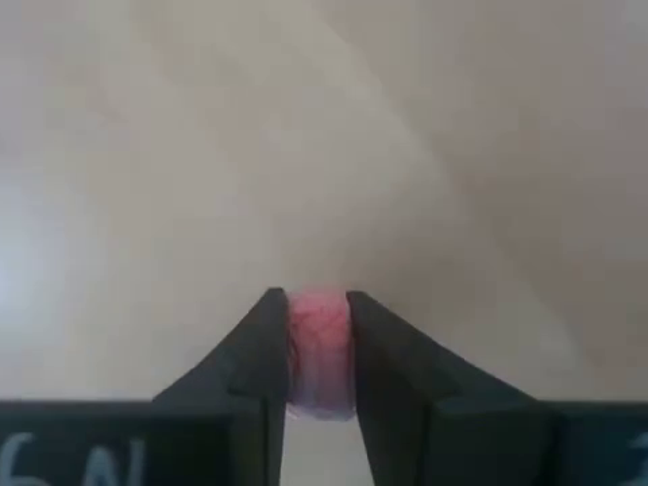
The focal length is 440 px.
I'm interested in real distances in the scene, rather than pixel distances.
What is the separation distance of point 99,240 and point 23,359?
6.2cm

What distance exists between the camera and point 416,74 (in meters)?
0.111

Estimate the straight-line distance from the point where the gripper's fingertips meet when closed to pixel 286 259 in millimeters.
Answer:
23

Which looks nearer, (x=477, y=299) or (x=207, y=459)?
(x=207, y=459)

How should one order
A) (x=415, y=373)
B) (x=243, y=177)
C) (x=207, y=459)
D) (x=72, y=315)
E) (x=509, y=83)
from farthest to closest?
1. (x=72, y=315)
2. (x=243, y=177)
3. (x=509, y=83)
4. (x=415, y=373)
5. (x=207, y=459)

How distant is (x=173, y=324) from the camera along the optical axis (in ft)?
0.451

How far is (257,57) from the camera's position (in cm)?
12.1

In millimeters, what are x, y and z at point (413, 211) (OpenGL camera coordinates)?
(22, 8, -114)

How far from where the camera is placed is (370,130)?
0.377 ft

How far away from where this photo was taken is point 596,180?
0.103 m

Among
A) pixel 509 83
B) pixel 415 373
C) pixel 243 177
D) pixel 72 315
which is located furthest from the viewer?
pixel 72 315

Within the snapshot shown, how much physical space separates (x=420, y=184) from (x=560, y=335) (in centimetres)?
4.8

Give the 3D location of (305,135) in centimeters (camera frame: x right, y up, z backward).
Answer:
(-0.5, 2.9, -12.0)

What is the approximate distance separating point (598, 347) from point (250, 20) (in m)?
0.121

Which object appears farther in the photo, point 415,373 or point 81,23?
point 81,23

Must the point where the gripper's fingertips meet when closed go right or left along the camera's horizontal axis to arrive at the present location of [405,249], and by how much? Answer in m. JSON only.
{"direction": "right", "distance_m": 0.021}

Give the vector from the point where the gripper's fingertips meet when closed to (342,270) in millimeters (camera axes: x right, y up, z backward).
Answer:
(5, 11, -11)

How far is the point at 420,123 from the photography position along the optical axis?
11.2 centimetres

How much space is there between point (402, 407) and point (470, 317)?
0.050m

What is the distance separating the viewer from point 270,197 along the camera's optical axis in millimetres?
124

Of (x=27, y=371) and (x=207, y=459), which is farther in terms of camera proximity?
(x=27, y=371)

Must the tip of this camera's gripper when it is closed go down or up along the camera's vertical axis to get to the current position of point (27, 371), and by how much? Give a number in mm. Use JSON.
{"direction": "down", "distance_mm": 32}

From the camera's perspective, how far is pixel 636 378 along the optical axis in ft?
0.342

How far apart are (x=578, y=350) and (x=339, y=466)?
69 millimetres

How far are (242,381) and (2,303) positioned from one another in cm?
14.9

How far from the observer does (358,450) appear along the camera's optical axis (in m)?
0.124

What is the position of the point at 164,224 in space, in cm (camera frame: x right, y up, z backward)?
(-5.1, 0.6, -13.5)
